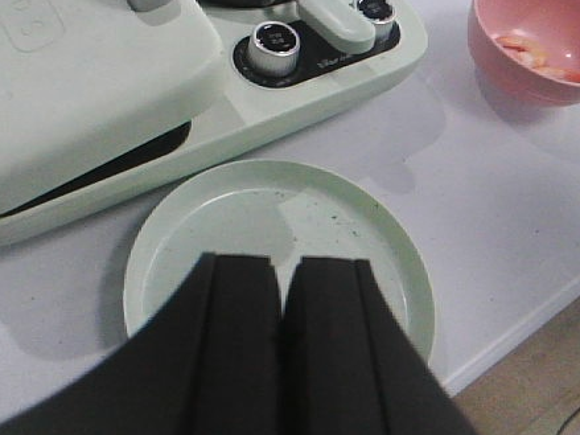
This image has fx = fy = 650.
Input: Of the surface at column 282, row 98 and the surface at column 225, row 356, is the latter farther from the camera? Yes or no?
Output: no
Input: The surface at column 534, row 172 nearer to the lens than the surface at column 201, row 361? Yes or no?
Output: no
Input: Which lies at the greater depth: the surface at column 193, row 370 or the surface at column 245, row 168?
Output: surface at column 245, row 168
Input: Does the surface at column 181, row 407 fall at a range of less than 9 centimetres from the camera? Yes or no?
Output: yes
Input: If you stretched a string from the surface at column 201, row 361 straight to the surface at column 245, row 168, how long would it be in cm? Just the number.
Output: 35
